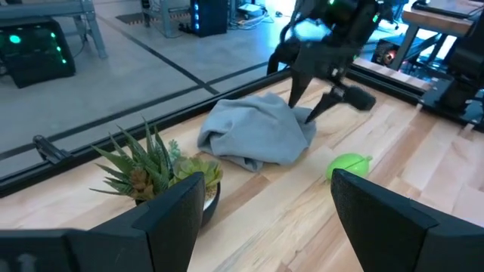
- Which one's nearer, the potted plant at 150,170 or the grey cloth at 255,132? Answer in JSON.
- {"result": "potted plant"}
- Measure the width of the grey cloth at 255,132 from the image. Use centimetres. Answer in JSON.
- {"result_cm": 18.6}
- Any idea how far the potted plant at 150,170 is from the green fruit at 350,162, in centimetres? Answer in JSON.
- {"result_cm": 29.6}
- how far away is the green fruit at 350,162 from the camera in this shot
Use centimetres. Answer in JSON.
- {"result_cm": 38.7}
